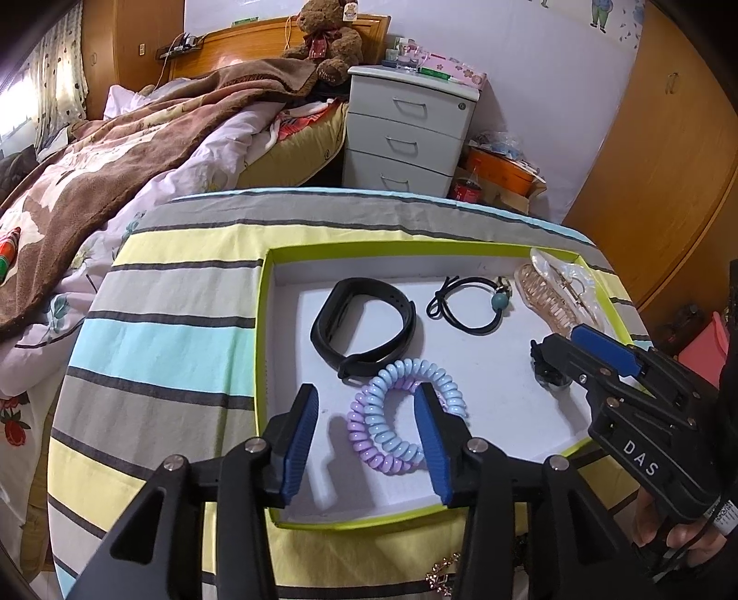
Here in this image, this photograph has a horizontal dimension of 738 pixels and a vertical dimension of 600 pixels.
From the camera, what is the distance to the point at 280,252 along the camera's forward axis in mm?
165

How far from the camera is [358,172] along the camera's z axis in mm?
921

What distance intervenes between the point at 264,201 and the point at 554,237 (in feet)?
1.094

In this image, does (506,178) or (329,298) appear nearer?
(329,298)

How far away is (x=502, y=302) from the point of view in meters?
0.187

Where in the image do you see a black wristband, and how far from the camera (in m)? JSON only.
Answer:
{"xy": [365, 323], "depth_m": 0.176}

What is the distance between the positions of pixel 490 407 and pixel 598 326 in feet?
0.377

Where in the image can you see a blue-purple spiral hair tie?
[397,420]

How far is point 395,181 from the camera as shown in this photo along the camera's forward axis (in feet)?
2.973

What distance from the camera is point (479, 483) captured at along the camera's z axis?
0.062 metres

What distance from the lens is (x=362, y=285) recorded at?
0.582 feet

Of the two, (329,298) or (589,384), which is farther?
(329,298)

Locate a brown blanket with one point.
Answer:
[116, 153]

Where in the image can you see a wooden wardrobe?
(669,153)

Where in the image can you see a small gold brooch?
(441,573)

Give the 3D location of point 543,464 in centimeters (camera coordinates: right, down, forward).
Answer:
(5.6, 4.6, 6.8)

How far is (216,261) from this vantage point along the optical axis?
0.194 metres

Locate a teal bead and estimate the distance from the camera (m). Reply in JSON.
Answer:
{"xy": [500, 301], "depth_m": 0.187}

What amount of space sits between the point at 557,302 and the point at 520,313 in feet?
0.108

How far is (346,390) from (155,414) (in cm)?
11.5

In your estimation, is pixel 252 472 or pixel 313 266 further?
pixel 313 266

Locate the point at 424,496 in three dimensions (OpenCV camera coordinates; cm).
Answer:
(3.0, 9.0, 12.0)

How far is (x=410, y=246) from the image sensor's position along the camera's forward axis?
183mm
